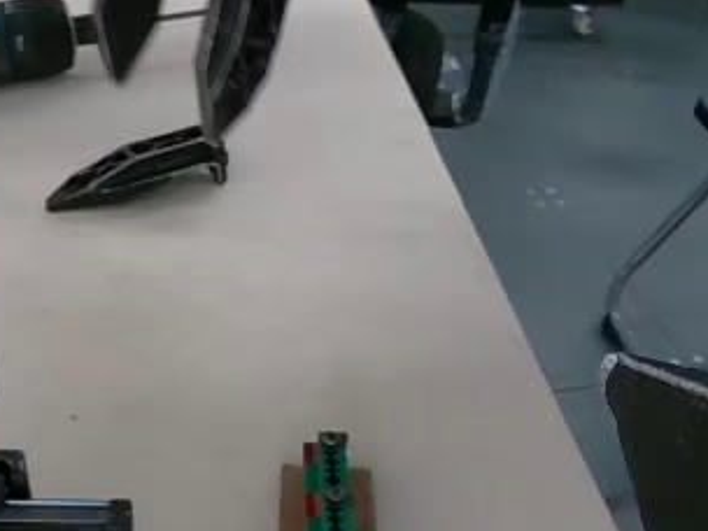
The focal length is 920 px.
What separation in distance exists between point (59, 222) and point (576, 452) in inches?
8.57

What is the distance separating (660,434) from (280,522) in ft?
0.623

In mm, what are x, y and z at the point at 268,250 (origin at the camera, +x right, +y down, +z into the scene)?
(-35, -6, 367)

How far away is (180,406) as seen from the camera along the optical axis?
0.297m

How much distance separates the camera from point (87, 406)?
291 mm

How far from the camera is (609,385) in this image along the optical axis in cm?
9.9

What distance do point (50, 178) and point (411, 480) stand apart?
21.2 centimetres

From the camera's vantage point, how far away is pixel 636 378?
0.094m

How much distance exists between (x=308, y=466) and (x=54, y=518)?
10.0 cm

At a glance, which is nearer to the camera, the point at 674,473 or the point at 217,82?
the point at 674,473

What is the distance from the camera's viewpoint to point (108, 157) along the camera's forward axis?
0.372 meters

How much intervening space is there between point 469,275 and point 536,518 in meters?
0.117

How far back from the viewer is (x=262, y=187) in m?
0.402

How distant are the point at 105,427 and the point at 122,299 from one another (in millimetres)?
63

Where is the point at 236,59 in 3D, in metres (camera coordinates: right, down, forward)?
(-0.040, -0.069, 0.310)

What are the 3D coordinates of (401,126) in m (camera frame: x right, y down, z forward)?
(0.022, -0.066, 0.454)

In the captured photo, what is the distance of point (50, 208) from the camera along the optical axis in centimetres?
36.9

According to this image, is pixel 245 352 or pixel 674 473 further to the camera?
pixel 245 352

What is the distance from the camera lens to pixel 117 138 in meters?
0.420

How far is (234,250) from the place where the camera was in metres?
0.365
